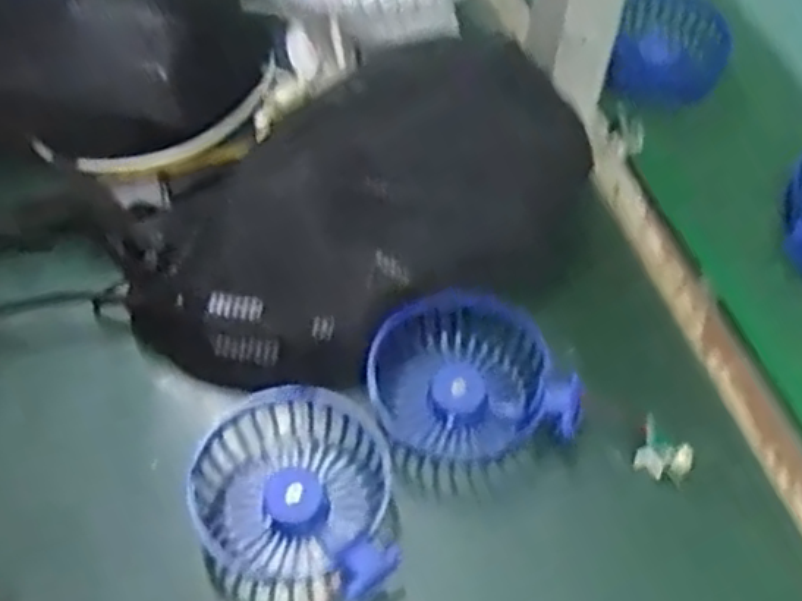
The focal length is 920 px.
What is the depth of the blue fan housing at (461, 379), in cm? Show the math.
Opposite edges: (366, 382), (581, 384)
Actual size ~ 10.8 cm
Apparent size = sqrt((581 - 366)**2 + (384 - 382)**2) = 215 px
Depth = focal length * actual size / apparent size = 920 * 10.8 / 215 = 46.2 cm
